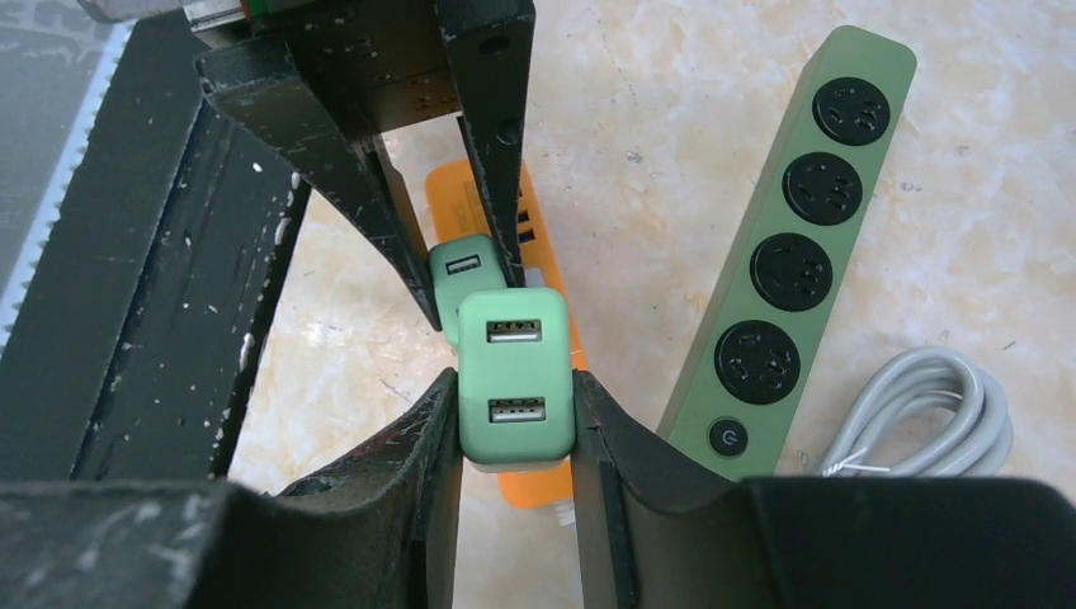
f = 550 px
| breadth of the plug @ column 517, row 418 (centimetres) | 2.5 |
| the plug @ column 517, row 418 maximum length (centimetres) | 4.0 |
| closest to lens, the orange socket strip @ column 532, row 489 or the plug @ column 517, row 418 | plug |
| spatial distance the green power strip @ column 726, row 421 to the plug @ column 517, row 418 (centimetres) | 14.0 |
